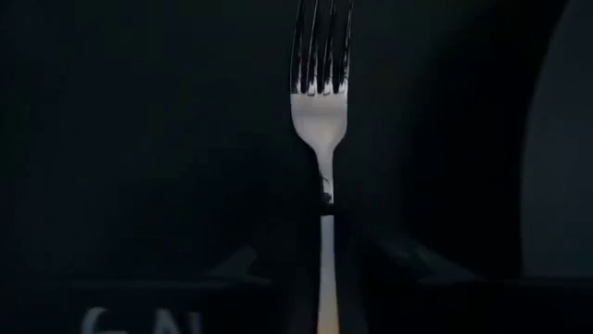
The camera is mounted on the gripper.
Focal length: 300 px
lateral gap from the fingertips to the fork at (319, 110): 0.3 cm to the left
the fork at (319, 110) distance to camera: 9.9 cm
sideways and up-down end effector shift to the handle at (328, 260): 0.0 cm to the right / 0.9 cm down
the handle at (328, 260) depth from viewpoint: 10.2 cm
